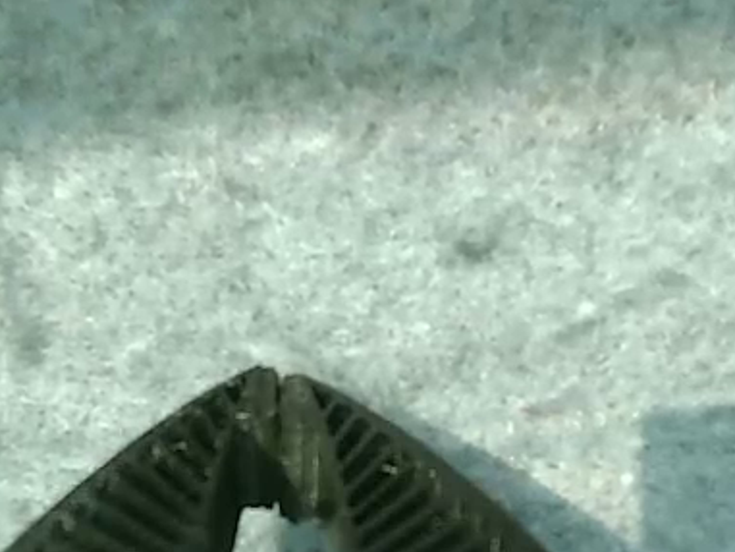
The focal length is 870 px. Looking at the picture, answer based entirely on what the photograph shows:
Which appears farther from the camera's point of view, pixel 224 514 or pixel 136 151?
pixel 136 151

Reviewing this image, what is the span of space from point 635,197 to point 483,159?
0.02 m

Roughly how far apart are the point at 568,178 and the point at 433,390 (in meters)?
0.04

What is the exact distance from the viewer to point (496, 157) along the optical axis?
126 millimetres

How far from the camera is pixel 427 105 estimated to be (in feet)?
0.41

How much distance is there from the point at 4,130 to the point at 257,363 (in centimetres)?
5.3

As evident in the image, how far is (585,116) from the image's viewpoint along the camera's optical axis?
124 millimetres

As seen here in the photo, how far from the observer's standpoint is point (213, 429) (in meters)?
0.11

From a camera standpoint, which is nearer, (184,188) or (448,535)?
(448,535)

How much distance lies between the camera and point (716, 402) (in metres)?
0.13

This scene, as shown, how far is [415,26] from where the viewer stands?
12.4 centimetres

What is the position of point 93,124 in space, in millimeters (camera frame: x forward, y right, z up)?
(131, -42, 23)

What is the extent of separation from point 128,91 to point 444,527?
78 millimetres

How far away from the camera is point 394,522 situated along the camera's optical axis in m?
0.10

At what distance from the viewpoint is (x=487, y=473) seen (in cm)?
13.4

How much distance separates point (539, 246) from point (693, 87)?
0.100 feet

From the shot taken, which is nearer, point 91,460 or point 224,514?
point 224,514

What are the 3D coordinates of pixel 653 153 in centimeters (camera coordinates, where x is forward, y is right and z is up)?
(12.4, 4.0, 1.7)

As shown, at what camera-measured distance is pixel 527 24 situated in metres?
0.12

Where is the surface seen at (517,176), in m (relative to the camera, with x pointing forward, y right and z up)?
(0.126, 0.022, 0.014)

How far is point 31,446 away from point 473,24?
0.312 feet
